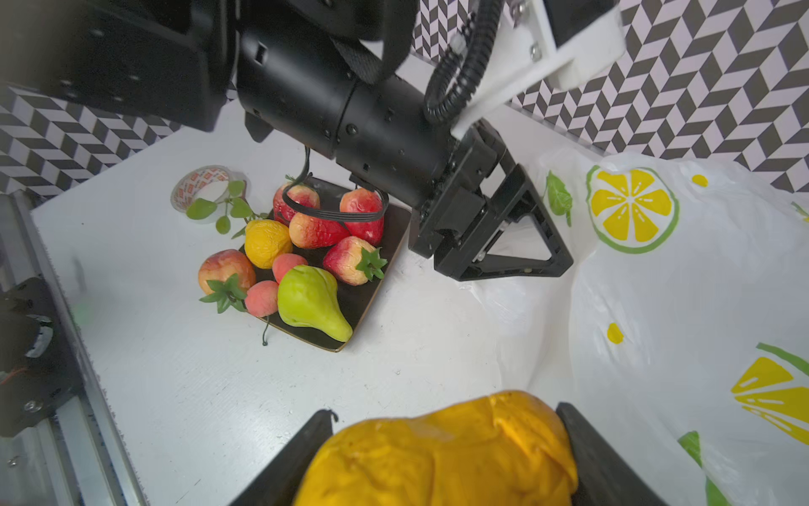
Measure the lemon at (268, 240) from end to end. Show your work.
Real size ≈ 5.9 cm
Endpoints: (268, 219), (268, 268)
Size in the image = 268 − 219 = 49 px
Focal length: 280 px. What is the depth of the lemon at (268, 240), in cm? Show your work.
Distance = focal length × real size / size in the image = 280 × 5.9 / 49 = 33.7 cm
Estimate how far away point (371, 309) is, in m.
0.355
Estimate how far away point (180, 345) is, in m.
0.346
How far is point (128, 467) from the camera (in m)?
0.290
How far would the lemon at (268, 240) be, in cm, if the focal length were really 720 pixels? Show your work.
Distance = focal length × real size / size in the image = 720 × 5.9 / 49 = 86.7 cm
